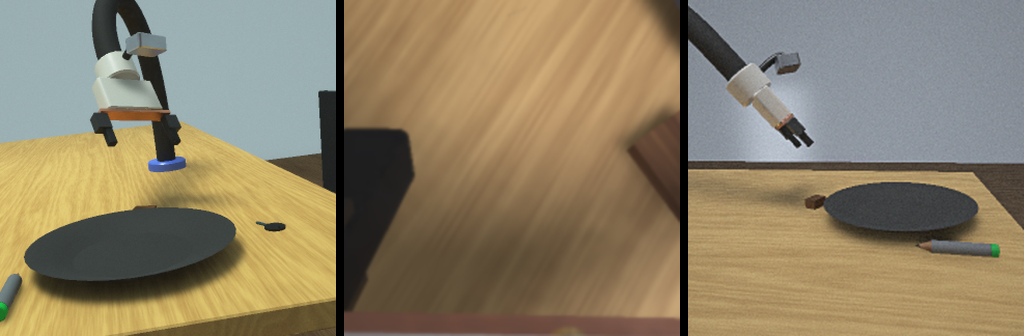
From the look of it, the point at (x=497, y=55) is ten inches from the camera.
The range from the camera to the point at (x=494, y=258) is ten inches.
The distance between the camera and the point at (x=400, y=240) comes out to ten inches.
